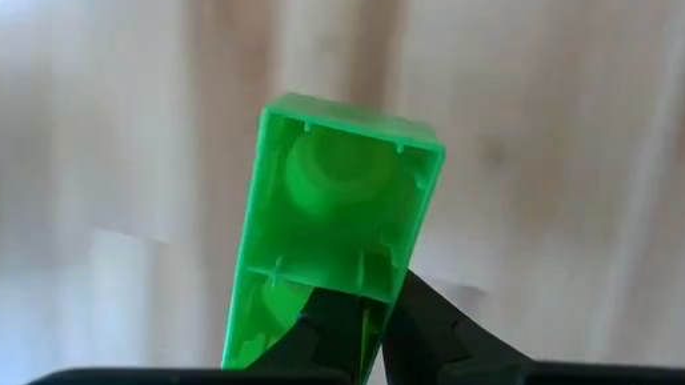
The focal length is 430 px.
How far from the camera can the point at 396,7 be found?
150 millimetres

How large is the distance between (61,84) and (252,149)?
95mm

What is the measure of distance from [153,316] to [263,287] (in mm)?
134

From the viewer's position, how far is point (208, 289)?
18.8 centimetres

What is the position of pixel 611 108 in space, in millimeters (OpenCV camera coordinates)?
(86, -27, 140)

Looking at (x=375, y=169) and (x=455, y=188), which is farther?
(x=455, y=188)

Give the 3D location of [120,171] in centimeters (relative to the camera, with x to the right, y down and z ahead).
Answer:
(-9.8, -0.9, 18.9)

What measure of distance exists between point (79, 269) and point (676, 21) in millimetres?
255

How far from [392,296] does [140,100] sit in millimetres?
149

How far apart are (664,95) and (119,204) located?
211 millimetres

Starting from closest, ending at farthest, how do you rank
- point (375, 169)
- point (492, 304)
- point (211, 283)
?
point (375, 169) → point (492, 304) → point (211, 283)

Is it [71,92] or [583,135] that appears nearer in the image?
[583,135]

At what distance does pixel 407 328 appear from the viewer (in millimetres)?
74

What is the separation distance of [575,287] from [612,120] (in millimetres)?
58

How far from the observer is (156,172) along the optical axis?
7.26 inches

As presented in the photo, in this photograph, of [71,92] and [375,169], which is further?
[71,92]

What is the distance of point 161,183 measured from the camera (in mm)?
185

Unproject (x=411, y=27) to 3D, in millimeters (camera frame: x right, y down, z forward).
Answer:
(23, -56, 150)

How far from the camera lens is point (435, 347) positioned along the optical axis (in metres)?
0.07

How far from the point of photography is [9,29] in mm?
190

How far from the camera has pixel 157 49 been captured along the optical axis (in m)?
0.17

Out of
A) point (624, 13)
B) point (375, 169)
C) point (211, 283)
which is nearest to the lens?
point (375, 169)

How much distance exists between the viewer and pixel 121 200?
0.19m
